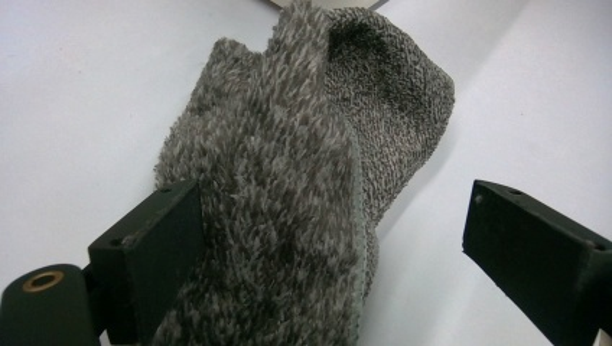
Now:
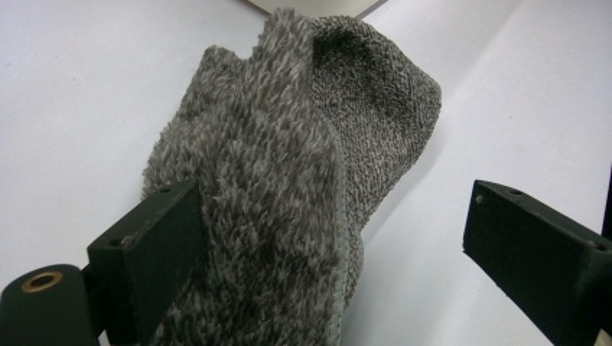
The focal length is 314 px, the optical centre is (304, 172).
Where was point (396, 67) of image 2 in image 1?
[411, 60]
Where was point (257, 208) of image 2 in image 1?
[276, 206]
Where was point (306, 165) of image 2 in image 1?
[324, 161]
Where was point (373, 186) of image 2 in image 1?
[387, 183]
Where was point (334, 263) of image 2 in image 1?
[352, 262]
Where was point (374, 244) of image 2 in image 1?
[387, 241]
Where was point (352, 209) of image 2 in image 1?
[368, 206]
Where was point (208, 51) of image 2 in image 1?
[218, 43]
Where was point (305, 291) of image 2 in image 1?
[324, 291]
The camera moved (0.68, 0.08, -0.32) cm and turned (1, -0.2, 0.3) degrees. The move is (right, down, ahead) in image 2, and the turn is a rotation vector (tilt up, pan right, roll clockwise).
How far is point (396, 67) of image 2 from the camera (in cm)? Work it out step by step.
In image 1: (411, 60)
Lens distortion: small
With the camera's turn undone = (411, 60) rotated by (-1, 0.2, -0.3) degrees = (411, 65)
Shift in x = 411 − 396 = 15 px
Pixels from centre = 411 − 304 = 107 px
Depth = (focal length × move right − pixels from centre × move ahead) / shift = (314 × 0.68 − 107 × (-0.32)) / 15 = (213.52 − (-34.24)) / 15 = 247.76 / 15 = 16.5 cm
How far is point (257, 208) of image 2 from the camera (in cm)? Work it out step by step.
In image 1: (276, 206)
Lens distortion: small
With the camera's turn undone = (276, 206) rotated by (-1, 0.2, -0.3) degrees = (277, 212)
Shift in x = 277 − 257 = 20 px
Pixels from centre = 277 − 304 = -27 px
Depth = (focal length × move right − pixels from centre × move ahead) / shift = (314 × 0.68 − (-27) × (-0.32)) / 20 = (213.52 − 8.64) / 20 = 204.88 / 20 = 10.2 cm
